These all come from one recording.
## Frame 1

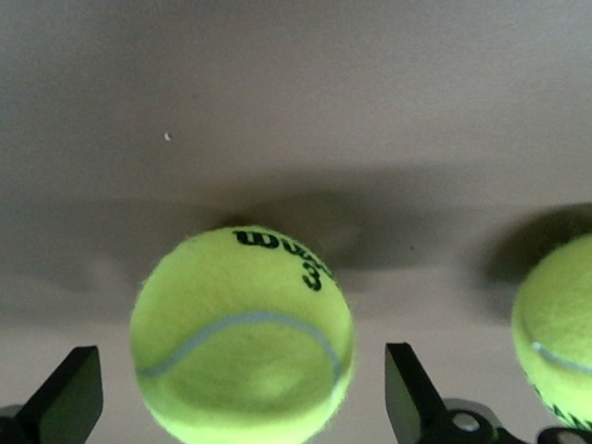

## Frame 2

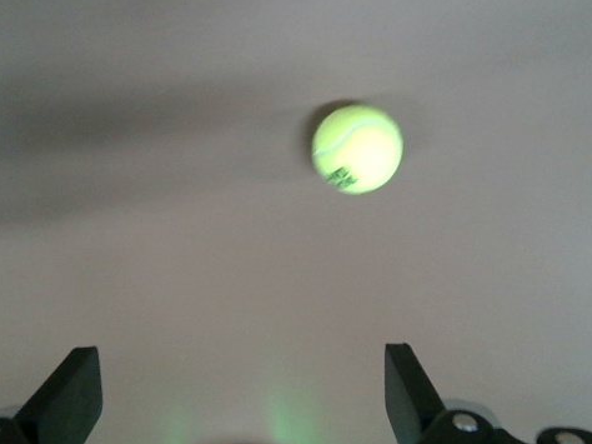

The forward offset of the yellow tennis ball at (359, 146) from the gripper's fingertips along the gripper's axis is 0.193m.
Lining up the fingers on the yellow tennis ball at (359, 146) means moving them 0.073m to the right and 0.059m up.
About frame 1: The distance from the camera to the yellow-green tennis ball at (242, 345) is 0.119m.
